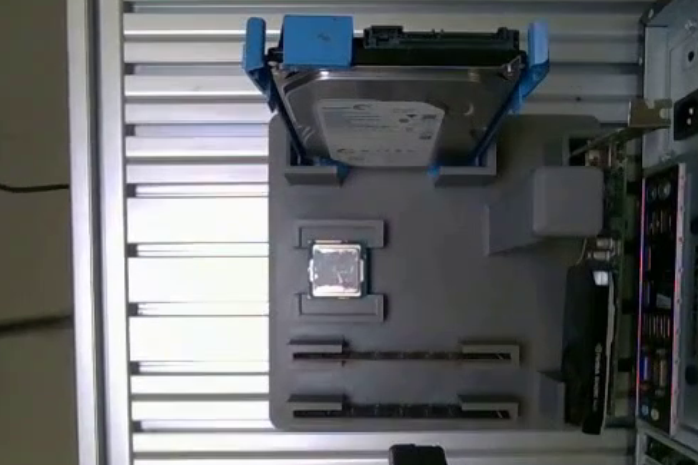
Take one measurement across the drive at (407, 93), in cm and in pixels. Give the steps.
Real size ≈ 11.2 cm
Edge pixels: (261, 89), (525, 97)
Size in the image = √((525 − 261)² + (97 − 89)²) = 264 px
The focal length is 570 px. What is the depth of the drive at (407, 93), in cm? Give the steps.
Depth = focal length × real size ÷ size in the image = 570 × 11.2 ÷ 264 = 24.2 cm
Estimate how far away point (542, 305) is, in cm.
36.8
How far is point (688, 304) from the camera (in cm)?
31.2
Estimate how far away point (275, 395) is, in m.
0.370
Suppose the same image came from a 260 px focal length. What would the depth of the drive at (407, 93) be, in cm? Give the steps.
Depth = focal length × real size ÷ size in the image = 260 × 11.2 ÷ 264 = 11.0 cm
